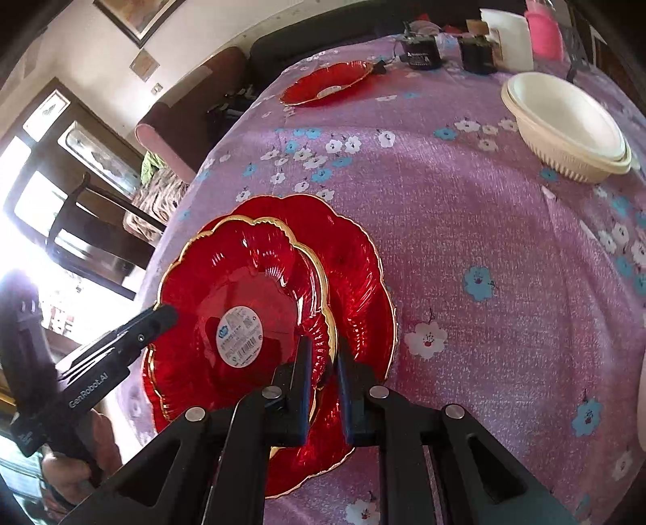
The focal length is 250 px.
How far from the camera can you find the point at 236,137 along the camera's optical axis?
0.365 meters

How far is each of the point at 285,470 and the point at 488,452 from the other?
9.8 cm

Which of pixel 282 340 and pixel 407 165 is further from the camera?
pixel 407 165

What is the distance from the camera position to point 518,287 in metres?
0.119

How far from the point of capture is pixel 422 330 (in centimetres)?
13.8

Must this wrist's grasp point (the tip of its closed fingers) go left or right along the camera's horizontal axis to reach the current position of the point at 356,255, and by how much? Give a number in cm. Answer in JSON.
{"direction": "right", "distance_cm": 1.9}

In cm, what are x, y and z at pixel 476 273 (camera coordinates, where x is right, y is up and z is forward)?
(10.0, 0.3, 13.6)

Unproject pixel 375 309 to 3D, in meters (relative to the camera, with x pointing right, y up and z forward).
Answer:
(0.028, -0.015, 0.119)

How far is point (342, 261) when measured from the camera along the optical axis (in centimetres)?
14.1

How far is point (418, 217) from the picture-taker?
0.170 m

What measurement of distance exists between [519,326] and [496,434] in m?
0.065

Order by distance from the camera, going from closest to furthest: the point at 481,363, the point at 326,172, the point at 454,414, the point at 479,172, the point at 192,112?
the point at 454,414 < the point at 481,363 < the point at 479,172 < the point at 326,172 < the point at 192,112

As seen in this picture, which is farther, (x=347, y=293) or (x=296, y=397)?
(x=347, y=293)

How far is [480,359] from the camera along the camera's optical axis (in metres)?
0.115

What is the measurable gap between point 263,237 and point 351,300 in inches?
3.24

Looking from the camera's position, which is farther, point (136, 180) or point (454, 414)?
point (136, 180)

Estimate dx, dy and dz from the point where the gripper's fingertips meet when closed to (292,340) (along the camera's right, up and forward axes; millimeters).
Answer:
(-19, -5, 35)

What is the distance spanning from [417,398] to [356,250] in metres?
0.092

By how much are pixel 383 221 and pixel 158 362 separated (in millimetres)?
214

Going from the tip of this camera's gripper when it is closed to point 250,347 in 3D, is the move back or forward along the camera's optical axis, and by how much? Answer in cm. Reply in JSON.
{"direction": "forward", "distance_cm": 4.5}

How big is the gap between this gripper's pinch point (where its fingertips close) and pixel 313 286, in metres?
0.033

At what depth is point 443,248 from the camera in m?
0.153

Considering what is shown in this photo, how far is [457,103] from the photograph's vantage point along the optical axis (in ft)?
0.659

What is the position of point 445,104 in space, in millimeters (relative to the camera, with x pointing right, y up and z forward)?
(146, 202, 207)

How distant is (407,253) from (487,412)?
4.61 inches

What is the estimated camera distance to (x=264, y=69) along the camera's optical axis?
1136 millimetres

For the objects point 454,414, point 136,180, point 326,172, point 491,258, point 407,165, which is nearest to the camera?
point 454,414
